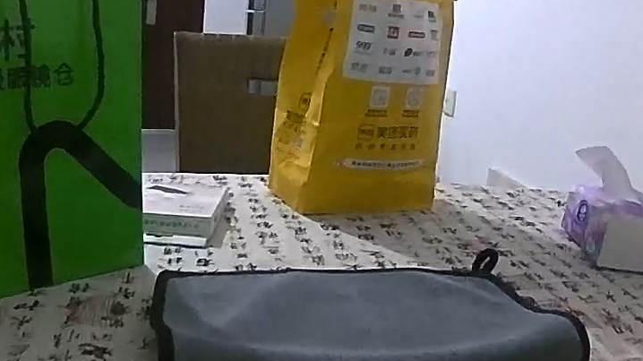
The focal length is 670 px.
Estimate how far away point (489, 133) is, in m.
1.873
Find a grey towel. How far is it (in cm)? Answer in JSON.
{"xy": [507, 339], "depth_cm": 42.9}
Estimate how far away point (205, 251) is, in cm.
62.9
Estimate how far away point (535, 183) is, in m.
1.610
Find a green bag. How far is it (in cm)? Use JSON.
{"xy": [30, 133], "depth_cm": 48.3}
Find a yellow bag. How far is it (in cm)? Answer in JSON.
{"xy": [368, 48], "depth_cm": 67.9}
